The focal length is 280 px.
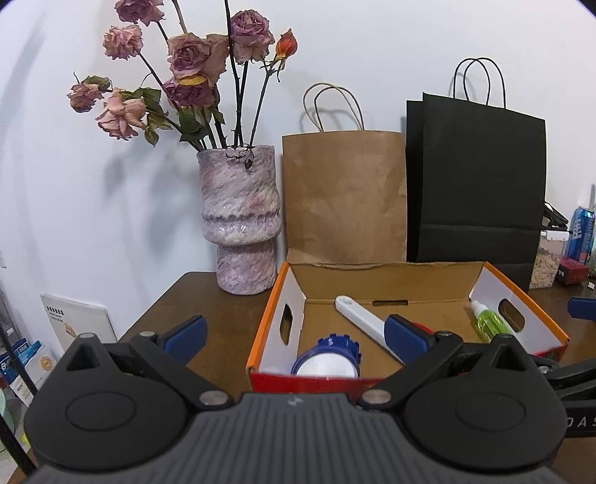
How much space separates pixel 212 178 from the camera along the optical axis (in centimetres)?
39.3

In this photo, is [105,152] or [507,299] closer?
[507,299]

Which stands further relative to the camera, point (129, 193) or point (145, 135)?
point (129, 193)

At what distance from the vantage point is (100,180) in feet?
1.819

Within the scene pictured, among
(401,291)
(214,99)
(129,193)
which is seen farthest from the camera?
(129,193)

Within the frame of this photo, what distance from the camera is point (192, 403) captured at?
0.185 ft

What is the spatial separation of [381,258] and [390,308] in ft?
0.280

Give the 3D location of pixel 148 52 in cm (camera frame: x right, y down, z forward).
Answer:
(-32.5, -43.4, 43.4)

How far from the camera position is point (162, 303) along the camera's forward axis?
0.439 m

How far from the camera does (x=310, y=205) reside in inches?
18.24

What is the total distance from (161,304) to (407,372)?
17.97 inches

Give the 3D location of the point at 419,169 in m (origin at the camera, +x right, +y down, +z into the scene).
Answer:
(0.188, -0.120, 0.380)

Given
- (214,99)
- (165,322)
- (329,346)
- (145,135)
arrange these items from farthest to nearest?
(165,322) → (145,135) → (214,99) → (329,346)

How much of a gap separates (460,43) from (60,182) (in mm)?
1049

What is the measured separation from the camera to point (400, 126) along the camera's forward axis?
448 mm

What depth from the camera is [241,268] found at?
1.482ft

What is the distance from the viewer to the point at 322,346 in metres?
0.290

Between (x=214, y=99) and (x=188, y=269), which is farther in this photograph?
(x=188, y=269)

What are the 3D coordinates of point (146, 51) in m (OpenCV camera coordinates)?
(-0.333, -0.438, 0.433)

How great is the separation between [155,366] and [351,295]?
38.2cm

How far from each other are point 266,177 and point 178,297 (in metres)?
0.259

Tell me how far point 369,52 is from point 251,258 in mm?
433

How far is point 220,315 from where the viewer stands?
41.1cm
